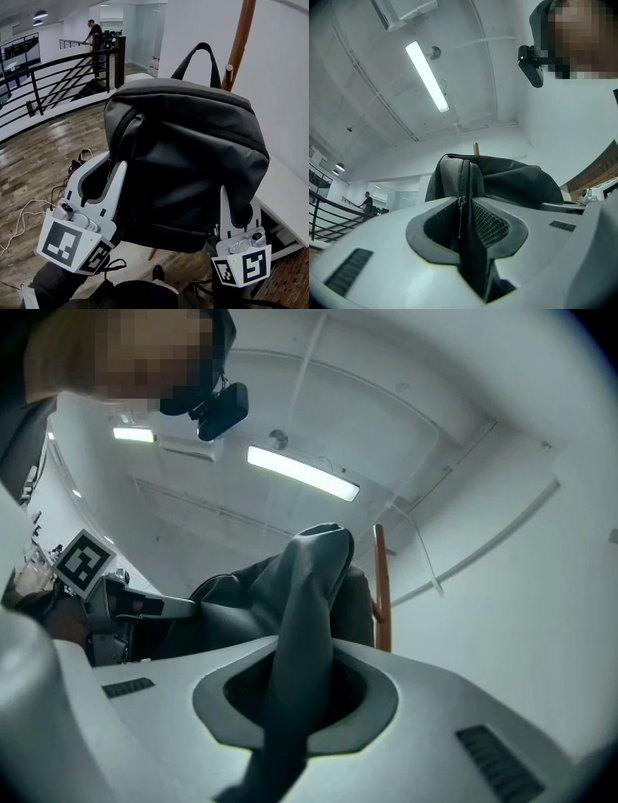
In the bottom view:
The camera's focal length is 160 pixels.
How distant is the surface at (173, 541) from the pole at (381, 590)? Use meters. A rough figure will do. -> 4.99 m
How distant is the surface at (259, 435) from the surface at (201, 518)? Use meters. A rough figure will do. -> 2.35 m
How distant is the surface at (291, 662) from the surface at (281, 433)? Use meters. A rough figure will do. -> 1.66 m
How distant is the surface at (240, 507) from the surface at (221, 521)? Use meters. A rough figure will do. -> 0.68 m
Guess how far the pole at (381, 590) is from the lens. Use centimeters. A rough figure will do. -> 38 cm
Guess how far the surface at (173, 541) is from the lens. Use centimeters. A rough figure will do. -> 355 cm
